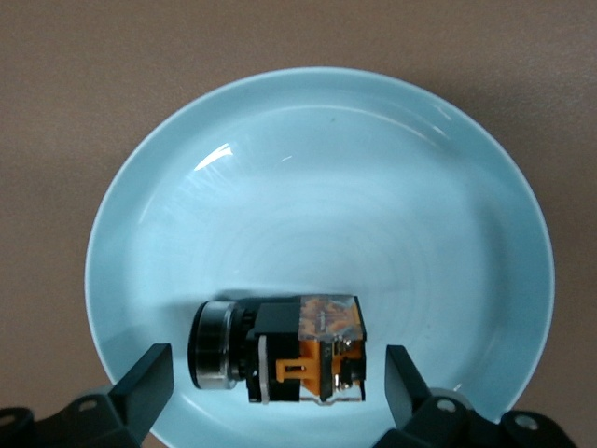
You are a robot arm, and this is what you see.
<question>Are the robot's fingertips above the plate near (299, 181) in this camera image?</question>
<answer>No.</answer>
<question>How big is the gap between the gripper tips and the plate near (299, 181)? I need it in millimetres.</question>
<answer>84 millimetres.</answer>
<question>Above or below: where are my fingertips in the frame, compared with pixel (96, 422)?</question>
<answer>Above.</answer>
